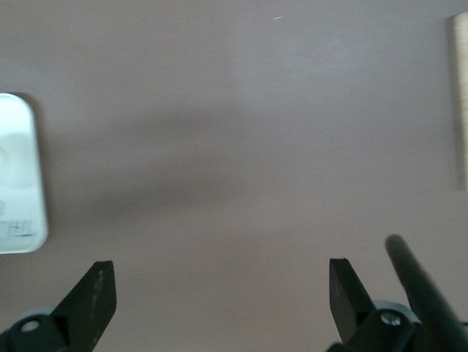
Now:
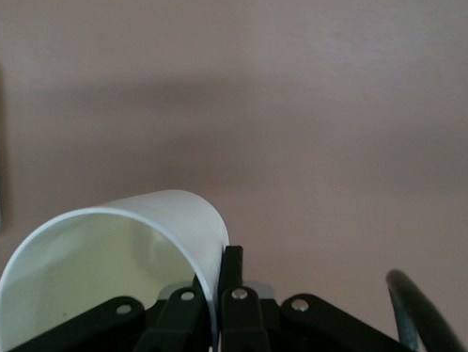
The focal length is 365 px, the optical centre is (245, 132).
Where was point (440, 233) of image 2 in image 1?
[398, 196]
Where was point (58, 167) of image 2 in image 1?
[93, 180]
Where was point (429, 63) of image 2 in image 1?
[370, 67]
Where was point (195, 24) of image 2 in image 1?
[193, 56]
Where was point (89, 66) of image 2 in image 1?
[113, 97]
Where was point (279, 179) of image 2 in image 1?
[269, 168]
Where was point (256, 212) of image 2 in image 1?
[254, 197]
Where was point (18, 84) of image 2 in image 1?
[56, 117]
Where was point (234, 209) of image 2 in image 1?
[237, 197]
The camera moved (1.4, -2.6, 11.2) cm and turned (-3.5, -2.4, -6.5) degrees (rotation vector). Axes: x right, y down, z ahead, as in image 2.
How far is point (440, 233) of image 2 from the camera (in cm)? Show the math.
Match in image 1: (398, 196)
Lens distortion: small
Without the rotation = (398, 196) rotated by (3.5, 2.4, 6.5) degrees = (407, 192)
Shift in y = 192 − 233 = -41 px
Pixels from centre = 192 − 132 = 60 px
Depth = (focal length × move down − pixels from centre × move ahead) / shift = (365 × (-2.6) − 60 × 11.2) / (-41) = (-949 − 672) / (-41) = -1621 / (-41) = 39.5 cm
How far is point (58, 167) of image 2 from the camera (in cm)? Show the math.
Match in image 1: (93, 180)
Lens distortion: small
Without the rotation = (93, 180) rotated by (3.5, 2.4, 6.5) degrees = (108, 141)
Shift in x = 108 − 58 = 50 px
Pixels from centre = 108 − 245 = -137 px
Depth = (focal length × move right − pixels from centre × move ahead) / shift = (365 × 1.4 − (-137) × 11.2) / 50 = (511 − (-1534.4)) / 50 = 2045.4 / 50 = 40.9 cm
